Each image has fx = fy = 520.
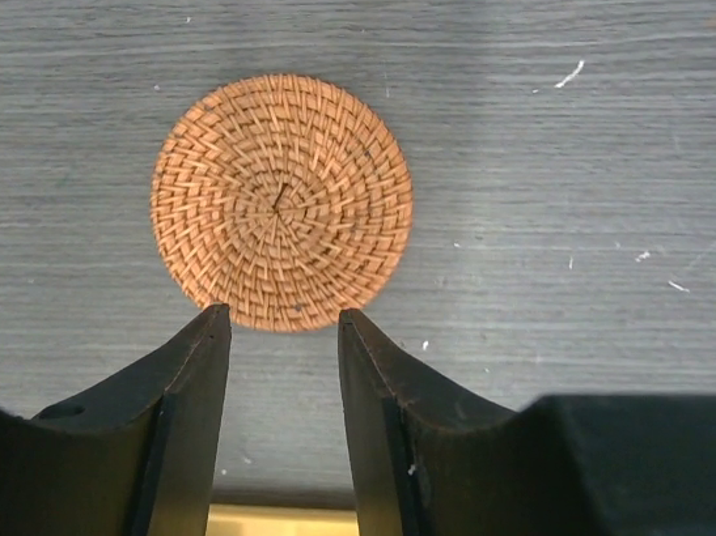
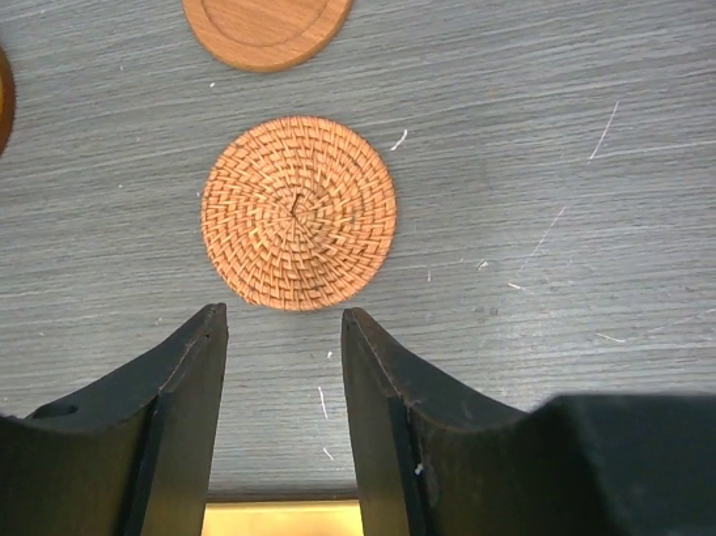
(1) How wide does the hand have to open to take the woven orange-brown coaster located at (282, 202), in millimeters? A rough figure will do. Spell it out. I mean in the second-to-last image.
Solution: ninety-nine millimetres
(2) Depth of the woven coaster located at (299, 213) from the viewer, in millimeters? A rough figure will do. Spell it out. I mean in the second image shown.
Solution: two hundred fifty-six millimetres
